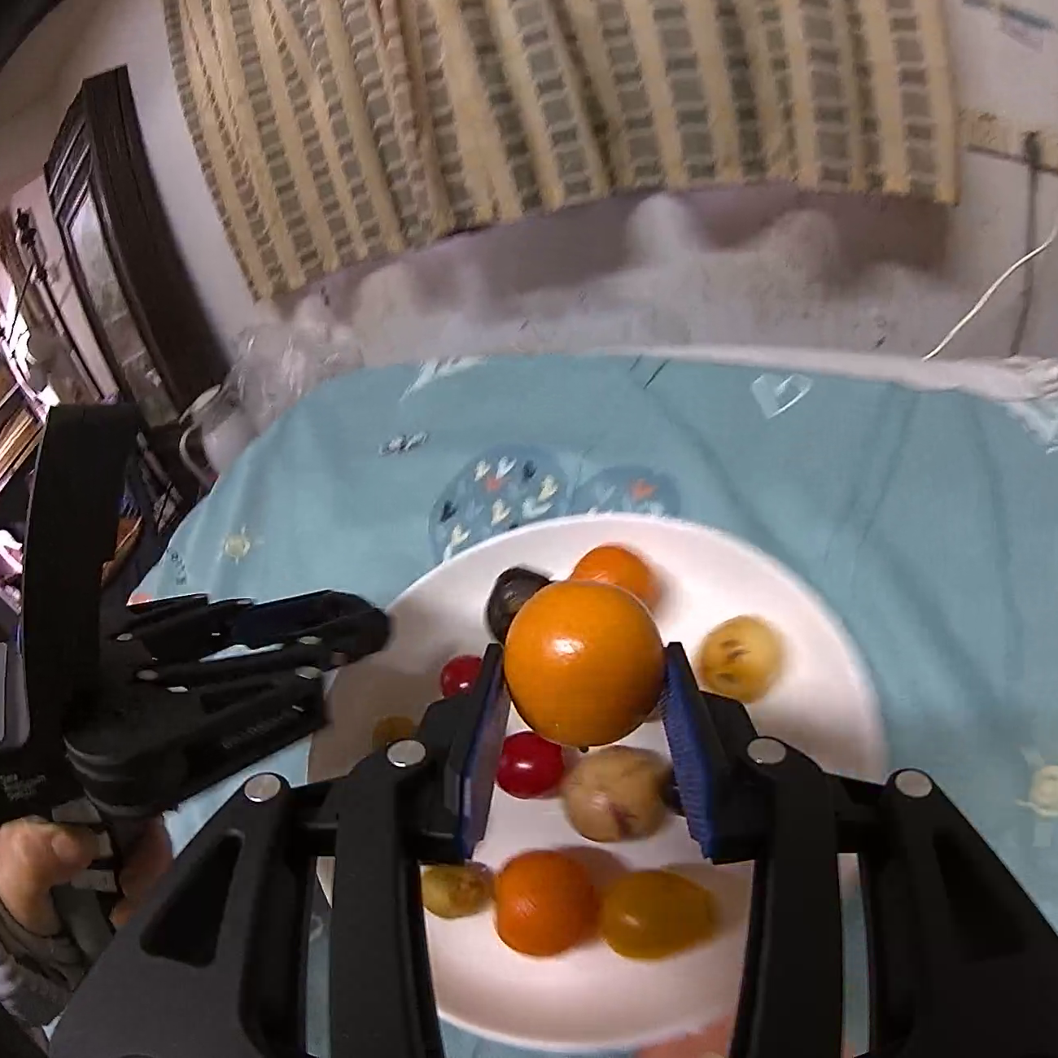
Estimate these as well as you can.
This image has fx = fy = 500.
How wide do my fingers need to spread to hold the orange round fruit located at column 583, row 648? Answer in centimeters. I'd estimate 3.5 cm.
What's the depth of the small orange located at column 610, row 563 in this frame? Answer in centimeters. Roughly 23.0 cm from the viewpoint.
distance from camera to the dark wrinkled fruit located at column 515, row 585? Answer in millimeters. Roughly 255 mm from the viewpoint.
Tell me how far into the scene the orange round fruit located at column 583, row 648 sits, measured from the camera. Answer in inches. Roughly 3.9 in from the viewpoint.
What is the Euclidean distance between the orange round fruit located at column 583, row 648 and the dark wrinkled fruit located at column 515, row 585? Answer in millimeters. I get 161 mm.
